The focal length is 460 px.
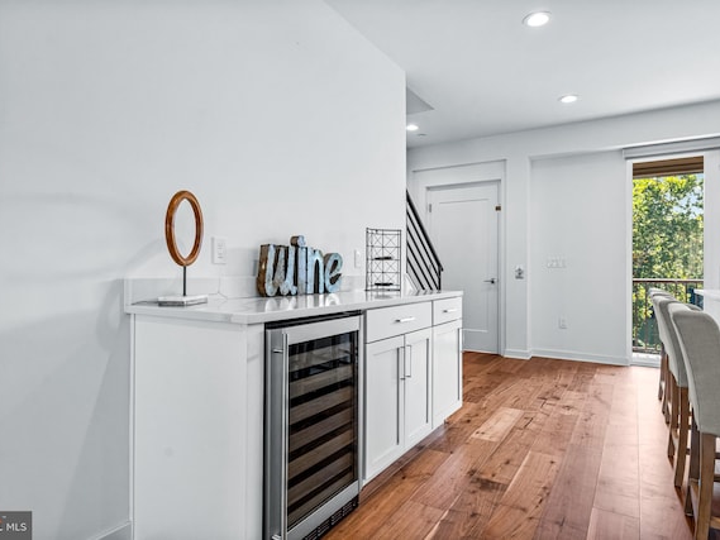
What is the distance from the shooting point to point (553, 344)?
5.25 m

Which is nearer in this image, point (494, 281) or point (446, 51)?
point (446, 51)

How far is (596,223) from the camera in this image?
4.99 m

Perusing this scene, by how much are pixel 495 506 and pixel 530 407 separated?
1560 millimetres

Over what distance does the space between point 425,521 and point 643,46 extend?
3.31m

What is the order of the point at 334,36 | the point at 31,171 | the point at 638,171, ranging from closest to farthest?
the point at 31,171
the point at 334,36
the point at 638,171

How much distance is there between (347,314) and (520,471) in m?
1.26

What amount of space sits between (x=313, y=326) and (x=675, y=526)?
1.61 m

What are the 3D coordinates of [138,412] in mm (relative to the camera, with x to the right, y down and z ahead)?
(-776, 501, 1582)

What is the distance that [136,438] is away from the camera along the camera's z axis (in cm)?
160

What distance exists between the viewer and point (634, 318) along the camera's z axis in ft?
16.5

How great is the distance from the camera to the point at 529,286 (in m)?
5.27

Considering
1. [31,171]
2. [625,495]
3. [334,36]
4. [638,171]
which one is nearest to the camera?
[31,171]

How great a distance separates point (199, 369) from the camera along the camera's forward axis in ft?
4.62

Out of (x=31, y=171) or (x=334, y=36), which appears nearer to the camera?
(x=31, y=171)

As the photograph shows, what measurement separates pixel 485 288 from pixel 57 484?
480 cm

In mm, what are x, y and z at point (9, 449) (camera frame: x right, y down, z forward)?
(-1014, 520, 1298)

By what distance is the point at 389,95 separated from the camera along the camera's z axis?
10.9 feet

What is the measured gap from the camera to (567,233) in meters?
5.15

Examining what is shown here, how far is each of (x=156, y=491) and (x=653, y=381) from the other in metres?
4.27

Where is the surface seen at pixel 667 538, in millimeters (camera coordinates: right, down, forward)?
(1141, 996, 1723)

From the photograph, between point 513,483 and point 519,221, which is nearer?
point 513,483

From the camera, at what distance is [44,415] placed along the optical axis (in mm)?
1374
